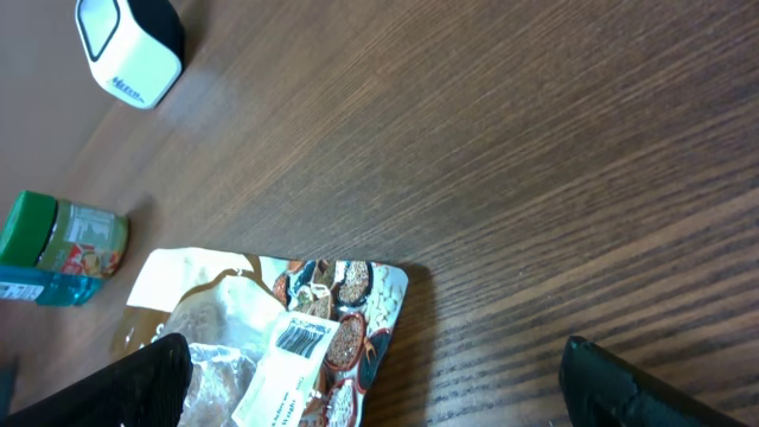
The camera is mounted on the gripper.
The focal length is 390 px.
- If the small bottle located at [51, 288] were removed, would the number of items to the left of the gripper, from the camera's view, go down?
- yes
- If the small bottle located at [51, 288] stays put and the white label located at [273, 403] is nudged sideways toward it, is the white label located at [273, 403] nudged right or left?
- left
